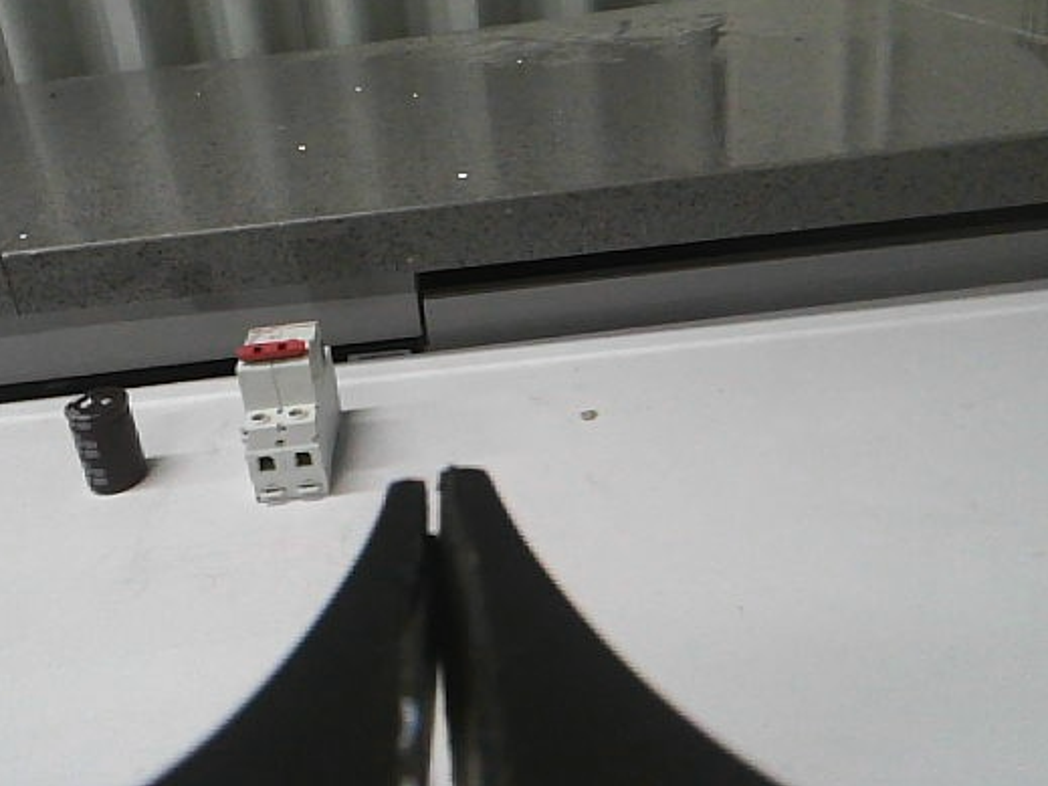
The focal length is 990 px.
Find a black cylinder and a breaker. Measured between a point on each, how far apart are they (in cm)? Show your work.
Black cylinder: pixel (101, 423), depth ≈ 48.8 cm
Breaker: pixel (285, 364), depth ≈ 46.5 cm
Gap across the image ≈ 9.8 cm
Depth gap = 48.8 − 46.5 = 2.3 cm
Straight-line distance = √(gap across the image² + depth gap²) = √(9.8² + 2.3²) = 10.1 cm
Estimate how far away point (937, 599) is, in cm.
36.7
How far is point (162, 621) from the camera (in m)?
0.41
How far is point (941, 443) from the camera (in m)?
0.45
